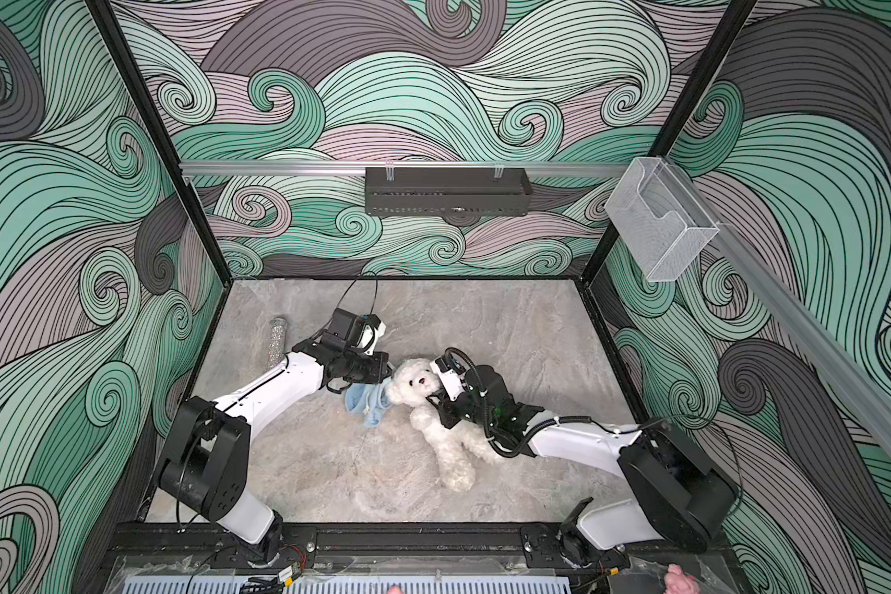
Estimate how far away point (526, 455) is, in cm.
64.5
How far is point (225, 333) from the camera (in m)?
1.096
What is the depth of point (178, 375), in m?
1.005
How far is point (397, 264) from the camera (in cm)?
124.1
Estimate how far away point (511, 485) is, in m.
0.828
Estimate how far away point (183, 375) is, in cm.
103.4
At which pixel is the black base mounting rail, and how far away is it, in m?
(536, 544), 0.745 m
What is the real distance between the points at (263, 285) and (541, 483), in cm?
94.8
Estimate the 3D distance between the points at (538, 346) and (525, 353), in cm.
4.8
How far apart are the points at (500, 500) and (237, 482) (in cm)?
57.7
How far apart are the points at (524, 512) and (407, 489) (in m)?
0.246
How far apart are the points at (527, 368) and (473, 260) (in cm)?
39.6
